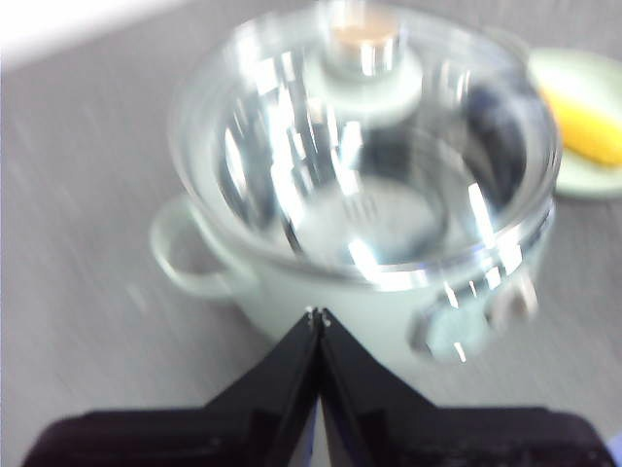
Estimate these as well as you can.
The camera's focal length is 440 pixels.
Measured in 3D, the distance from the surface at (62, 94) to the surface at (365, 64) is 0.544m.
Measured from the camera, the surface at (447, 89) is 0.322m away.
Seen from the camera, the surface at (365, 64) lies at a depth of 0.240m.
